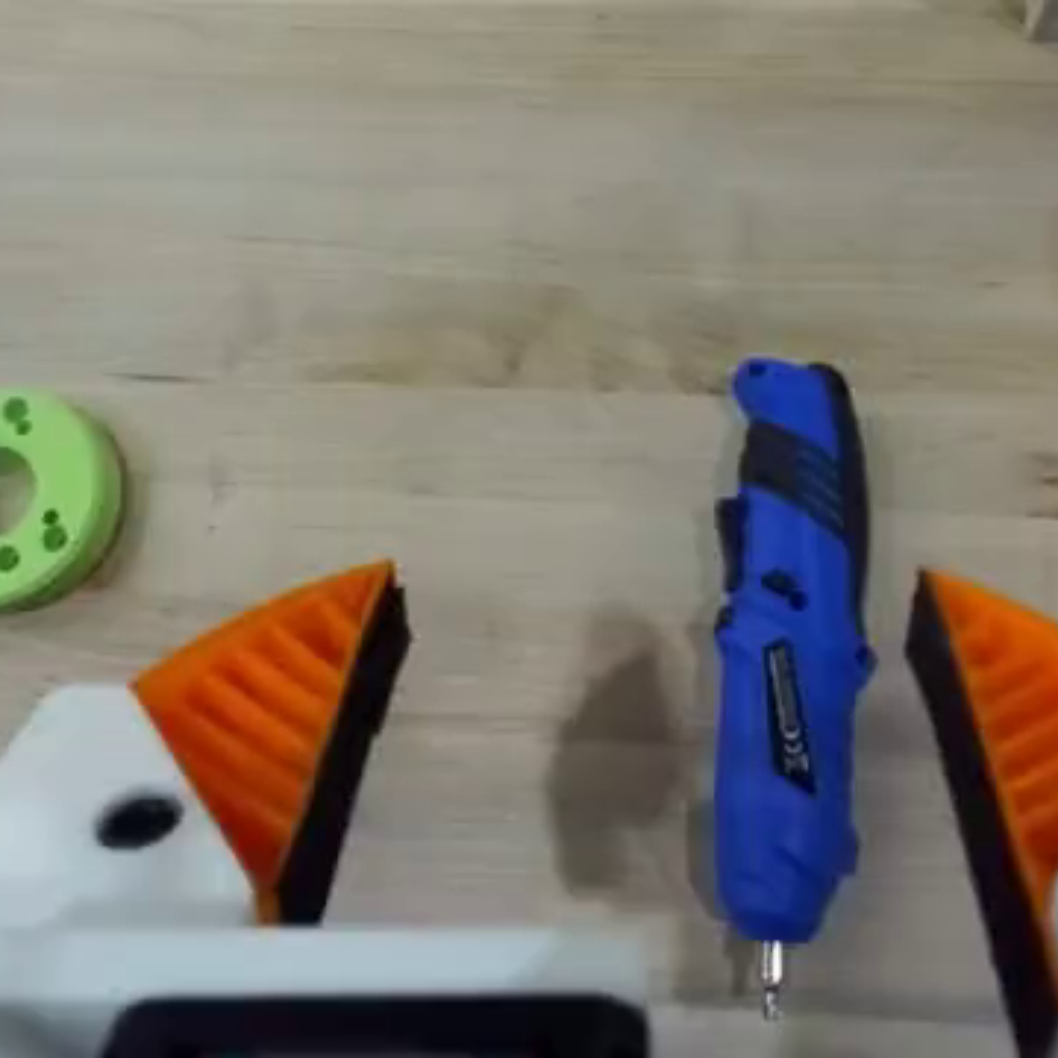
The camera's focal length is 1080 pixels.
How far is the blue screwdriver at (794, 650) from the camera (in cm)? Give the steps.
Physical size: about 20.0 cm
Edge pixels: (794, 365), (794, 944)
Apparent size = 944 - 365 = 579 px
Distance = focal length * physical size / apparent size = 1080 * 20.0 / 579 = 37.3 cm
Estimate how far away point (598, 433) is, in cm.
43.1
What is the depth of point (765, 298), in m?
0.442
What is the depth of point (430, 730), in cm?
40.6
